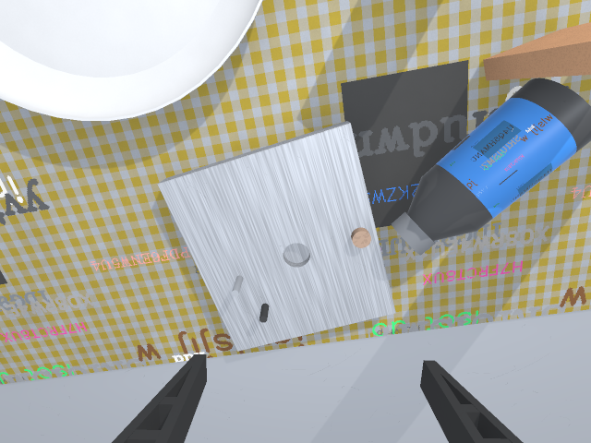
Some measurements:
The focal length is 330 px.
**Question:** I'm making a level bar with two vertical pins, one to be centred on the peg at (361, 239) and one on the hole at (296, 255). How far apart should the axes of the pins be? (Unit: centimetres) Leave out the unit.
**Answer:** 5

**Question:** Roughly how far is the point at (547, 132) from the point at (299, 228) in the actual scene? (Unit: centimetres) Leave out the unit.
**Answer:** 16

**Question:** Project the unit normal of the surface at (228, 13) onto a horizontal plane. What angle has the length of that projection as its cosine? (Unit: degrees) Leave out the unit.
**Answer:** 68

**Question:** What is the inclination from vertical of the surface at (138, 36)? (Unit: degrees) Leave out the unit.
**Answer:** 90

